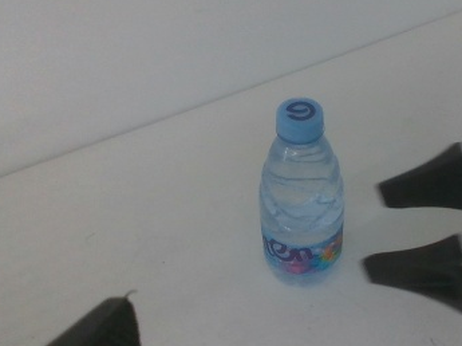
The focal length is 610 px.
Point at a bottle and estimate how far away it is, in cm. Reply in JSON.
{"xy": [304, 195], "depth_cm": 42.1}
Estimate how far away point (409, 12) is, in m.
0.74
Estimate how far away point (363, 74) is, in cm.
73.1
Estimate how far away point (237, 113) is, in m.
0.68
